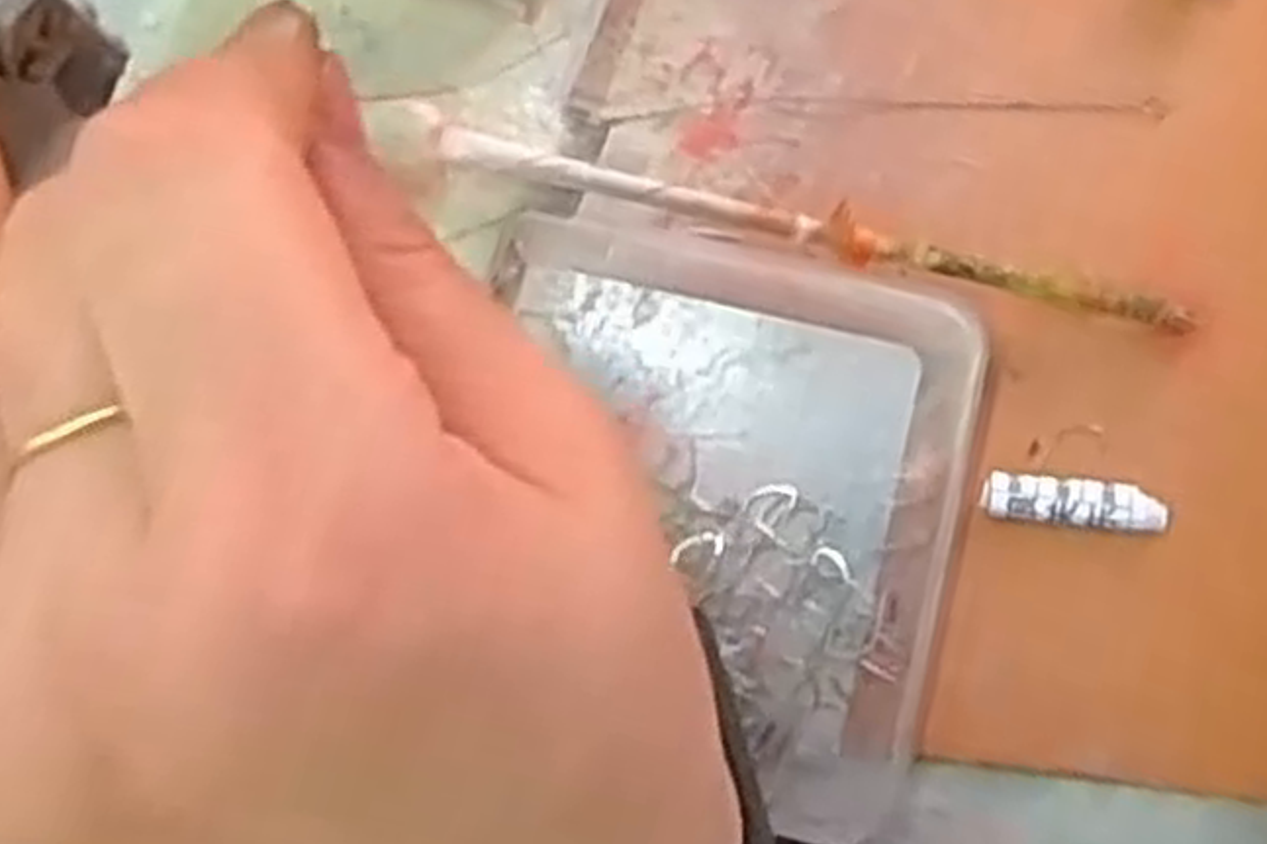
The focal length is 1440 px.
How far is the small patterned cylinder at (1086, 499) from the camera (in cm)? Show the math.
Opposite edges: (979, 492), (1171, 515)
True size ~ 3.9 cm
Apparent size = sqrt((1171 - 979)**2 + (515 - 492)**2) = 193 px
Depth = focal length * true size / apparent size = 1440 * 3.9 / 193 = 29.1 cm
